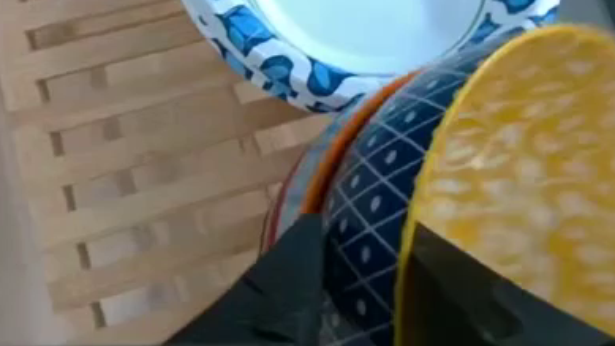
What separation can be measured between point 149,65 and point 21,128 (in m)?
0.07

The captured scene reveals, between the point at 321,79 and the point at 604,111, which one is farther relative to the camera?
the point at 321,79

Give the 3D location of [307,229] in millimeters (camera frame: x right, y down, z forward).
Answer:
(0, 11, 96)

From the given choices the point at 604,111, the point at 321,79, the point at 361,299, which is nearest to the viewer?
the point at 361,299

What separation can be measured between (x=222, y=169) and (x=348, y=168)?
0.499ft

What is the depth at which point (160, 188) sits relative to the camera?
245mm

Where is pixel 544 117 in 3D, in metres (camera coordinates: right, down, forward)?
(0.064, -0.015, 0.137)

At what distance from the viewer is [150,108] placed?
0.25 m

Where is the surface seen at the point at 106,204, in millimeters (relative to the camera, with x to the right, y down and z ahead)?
(-93, 15, 240)

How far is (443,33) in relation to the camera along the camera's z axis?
22.6 centimetres

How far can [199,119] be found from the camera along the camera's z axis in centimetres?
25.4

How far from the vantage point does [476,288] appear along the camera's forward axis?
71 millimetres

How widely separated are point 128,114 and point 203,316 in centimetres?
20.3

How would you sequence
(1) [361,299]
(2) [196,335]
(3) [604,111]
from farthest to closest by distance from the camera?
(3) [604,111]
(1) [361,299]
(2) [196,335]

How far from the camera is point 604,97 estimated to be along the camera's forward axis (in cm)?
13.2

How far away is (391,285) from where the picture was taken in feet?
0.29

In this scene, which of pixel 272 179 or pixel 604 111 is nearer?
pixel 604 111

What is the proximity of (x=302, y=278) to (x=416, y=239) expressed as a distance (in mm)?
24

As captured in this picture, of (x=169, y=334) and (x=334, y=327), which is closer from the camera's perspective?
(x=334, y=327)

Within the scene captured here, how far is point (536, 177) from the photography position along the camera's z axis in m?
0.15

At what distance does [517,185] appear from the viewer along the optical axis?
14.7 cm

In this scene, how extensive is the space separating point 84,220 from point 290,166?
0.322ft

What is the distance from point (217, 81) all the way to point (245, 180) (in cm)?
5.3
